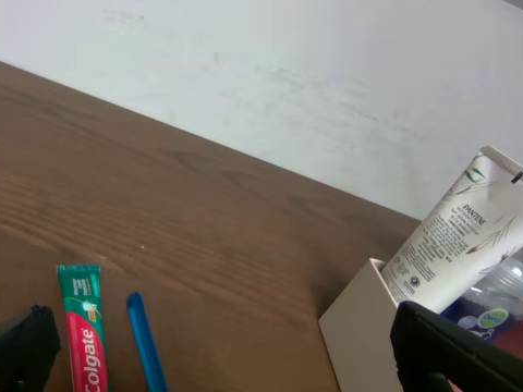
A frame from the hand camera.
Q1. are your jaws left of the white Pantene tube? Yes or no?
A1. Yes

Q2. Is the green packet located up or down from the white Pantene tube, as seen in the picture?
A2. down

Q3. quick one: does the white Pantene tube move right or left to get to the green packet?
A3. left

